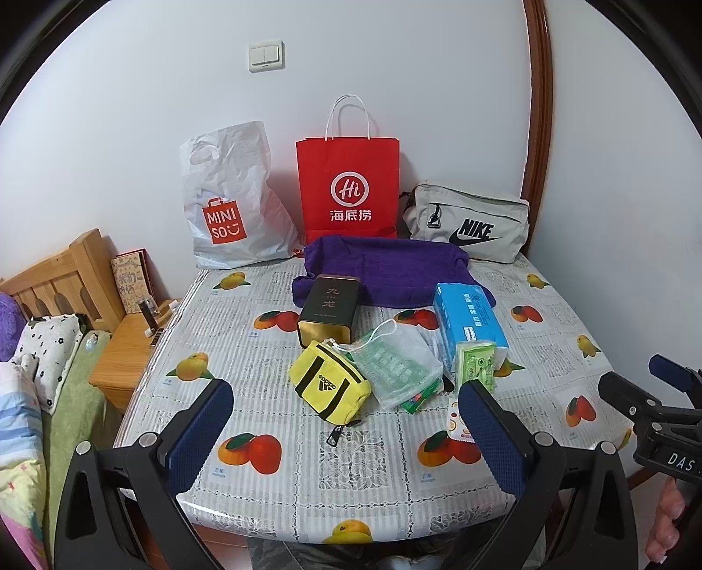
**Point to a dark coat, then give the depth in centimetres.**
no dark coat visible

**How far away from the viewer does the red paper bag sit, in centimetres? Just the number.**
56.2

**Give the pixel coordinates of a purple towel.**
(x=386, y=272)

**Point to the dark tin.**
(x=329, y=307)

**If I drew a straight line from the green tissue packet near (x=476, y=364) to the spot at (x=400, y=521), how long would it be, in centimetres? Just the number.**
21.3

